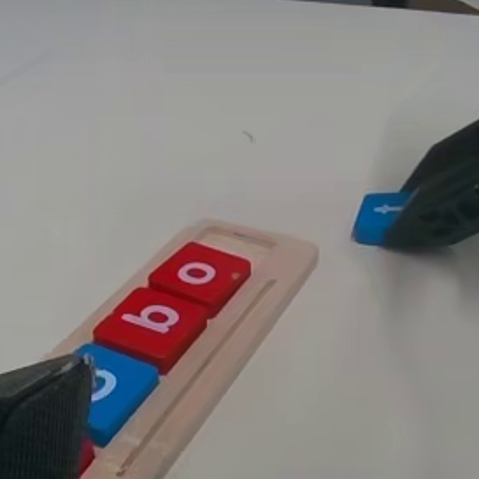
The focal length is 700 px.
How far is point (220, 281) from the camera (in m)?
0.267
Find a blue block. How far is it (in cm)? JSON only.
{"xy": [381, 209], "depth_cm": 29.9}
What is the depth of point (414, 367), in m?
0.244
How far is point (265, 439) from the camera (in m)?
0.218
